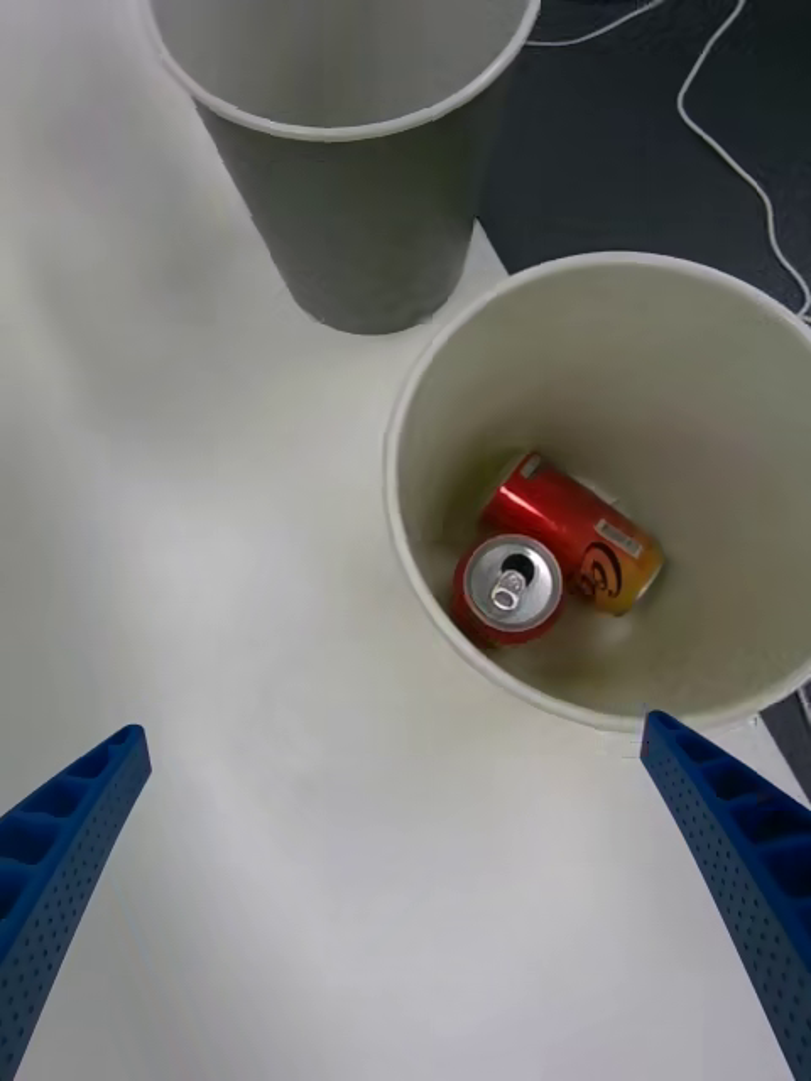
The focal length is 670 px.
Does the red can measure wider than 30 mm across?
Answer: Yes
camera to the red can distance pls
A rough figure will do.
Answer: Roughly 364 mm.
